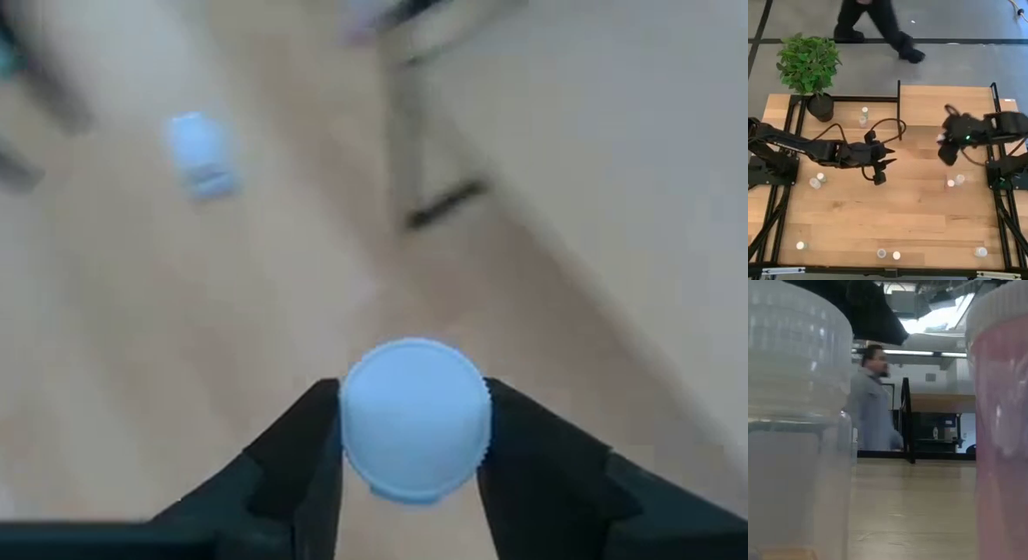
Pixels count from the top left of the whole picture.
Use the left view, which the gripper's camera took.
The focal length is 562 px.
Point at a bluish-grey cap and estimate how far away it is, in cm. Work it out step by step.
Pixel: (412, 418)
Opposite edges: (416, 338), (416, 503)
Span in pixels = 503 - 338 = 165 px
Real span ≈ 2.7 cm
Distance = focal length · real span / span in pixels = 562 · 2.7 / 165 = 9.2 cm
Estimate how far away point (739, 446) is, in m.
0.20
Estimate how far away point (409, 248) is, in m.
0.40
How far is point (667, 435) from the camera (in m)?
0.34
